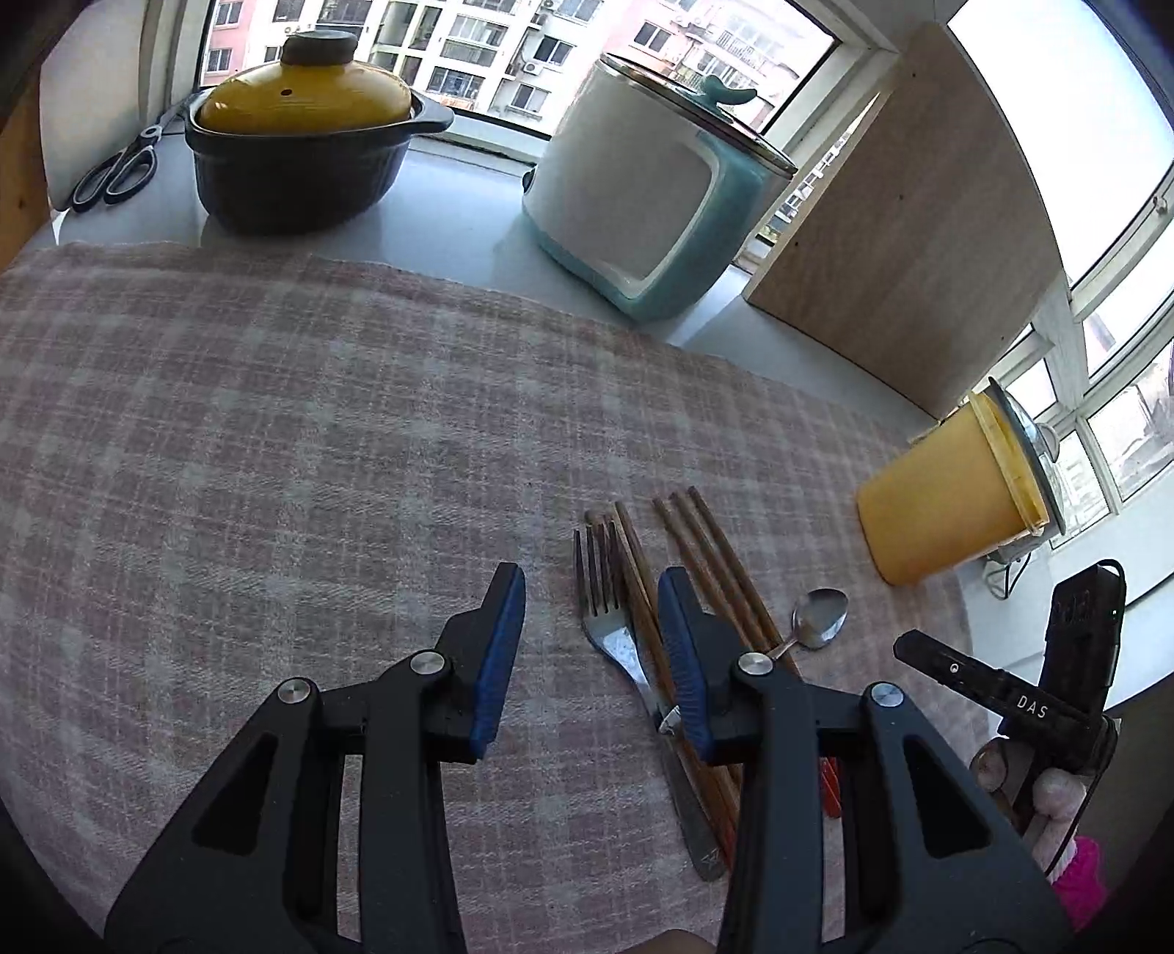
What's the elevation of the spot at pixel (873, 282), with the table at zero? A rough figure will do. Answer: ~101 mm
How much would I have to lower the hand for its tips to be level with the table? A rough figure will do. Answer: ~50 mm
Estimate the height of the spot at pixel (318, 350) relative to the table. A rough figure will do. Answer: ~0 mm
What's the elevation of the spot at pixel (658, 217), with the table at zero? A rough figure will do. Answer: ~75 mm
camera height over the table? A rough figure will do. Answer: ~165 mm
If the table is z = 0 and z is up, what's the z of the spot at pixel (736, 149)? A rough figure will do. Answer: ~139 mm
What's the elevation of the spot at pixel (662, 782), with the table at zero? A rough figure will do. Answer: ~0 mm
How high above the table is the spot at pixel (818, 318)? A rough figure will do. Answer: ~24 mm
